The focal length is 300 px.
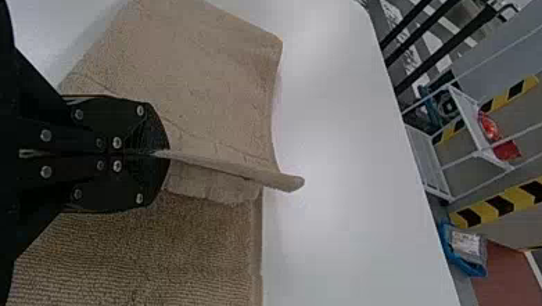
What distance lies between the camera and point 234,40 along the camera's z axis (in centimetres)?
37.0

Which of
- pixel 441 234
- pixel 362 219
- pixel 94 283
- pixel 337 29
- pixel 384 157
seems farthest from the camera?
pixel 441 234

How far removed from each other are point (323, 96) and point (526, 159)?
1.860m

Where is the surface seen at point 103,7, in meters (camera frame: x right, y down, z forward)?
(-0.175, -0.152, 0.311)

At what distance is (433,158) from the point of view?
2159 millimetres

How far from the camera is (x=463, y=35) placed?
1.849 m

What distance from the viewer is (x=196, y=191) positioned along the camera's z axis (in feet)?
0.766

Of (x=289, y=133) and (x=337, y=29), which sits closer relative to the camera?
(x=289, y=133)

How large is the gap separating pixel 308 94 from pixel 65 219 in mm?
317

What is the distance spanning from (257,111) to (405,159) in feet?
0.853

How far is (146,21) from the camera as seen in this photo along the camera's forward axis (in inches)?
12.25

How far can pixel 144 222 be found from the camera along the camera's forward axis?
0.688 ft

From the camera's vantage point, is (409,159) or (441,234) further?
(441,234)

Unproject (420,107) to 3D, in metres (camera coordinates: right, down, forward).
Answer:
(1.281, -0.392, 2.565)

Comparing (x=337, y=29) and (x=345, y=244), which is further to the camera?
(x=337, y=29)

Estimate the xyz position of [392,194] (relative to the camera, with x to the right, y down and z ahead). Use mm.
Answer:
(159, 54, 391)

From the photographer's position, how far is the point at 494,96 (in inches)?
80.93

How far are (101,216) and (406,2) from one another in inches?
232.51

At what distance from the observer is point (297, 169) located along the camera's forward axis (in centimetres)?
32.7

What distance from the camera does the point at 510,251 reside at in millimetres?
2196

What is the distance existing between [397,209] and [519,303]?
2234mm

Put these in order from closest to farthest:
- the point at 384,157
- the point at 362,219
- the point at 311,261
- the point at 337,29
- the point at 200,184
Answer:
the point at 200,184
the point at 311,261
the point at 362,219
the point at 384,157
the point at 337,29

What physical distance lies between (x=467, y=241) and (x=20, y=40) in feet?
6.831
